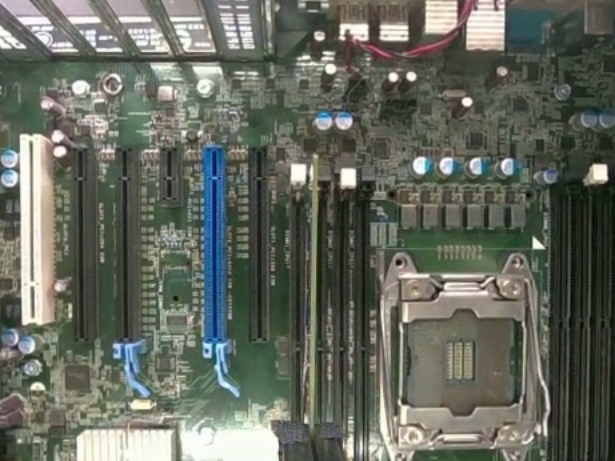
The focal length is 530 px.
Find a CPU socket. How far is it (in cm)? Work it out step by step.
Pixel: (463, 385)
Edge pixels: (461, 275), (463, 448)
Size in pixels = sqrt((463 - 461)^2 + (448 - 275)^2) = 173 px
Real size ≈ 8.3 cm
Distance from the camera = focal length * real size / size in pixels = 530 * 8.3 / 173 = 25.4 cm
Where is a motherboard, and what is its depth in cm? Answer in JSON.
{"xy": [234, 255], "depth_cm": 25.0}
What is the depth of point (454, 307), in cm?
24.5
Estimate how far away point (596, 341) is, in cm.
24.8
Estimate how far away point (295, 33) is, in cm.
24.6
